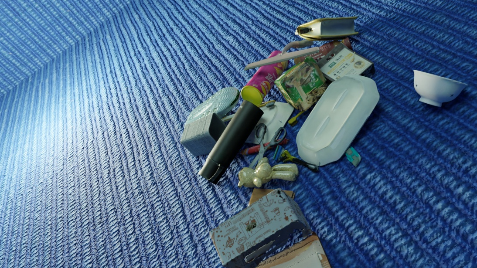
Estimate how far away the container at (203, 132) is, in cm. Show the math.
Edge pixels: (214, 112), (189, 151)
True size across the view ≈ 14.0 cm
Size in the image = √((214 − 189)² + (151 − 112)²) = 46 px
Focal length ≈ 400 px
Depth = focal length × true size ÷ size in the image = 400 × 14.0 ÷ 46 = 121.7 cm
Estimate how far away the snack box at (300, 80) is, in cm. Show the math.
Edge pixels: (284, 98), (322, 72)
True size across the view ≈ 12.8 cm
Size in the image = √((322 − 284)² + (98 − 72)²) = 46 px
Depth = focal length × true size ÷ size in the image = 400 × 12.8 ÷ 46 = 111.3 cm
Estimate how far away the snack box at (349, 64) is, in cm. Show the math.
Edge pixels: (320, 68), (372, 62)
True size across the view ≈ 14.7 cm
Size in the image = √((372 − 320)² + (68 − 62)²) = 52 px
Depth = focal length × true size ÷ size in the image = 400 × 14.7 ÷ 52 = 113.1 cm
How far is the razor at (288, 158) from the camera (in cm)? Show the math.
Edge pixels: (275, 148), (317, 171)
True size across the view ≈ 12.0 cm
Size in the image = √((317 − 275)² + (171 − 148)²) = 48 px
Depth = focal length × true size ÷ size in the image = 400 × 12.0 ÷ 48 = 100.0 cm
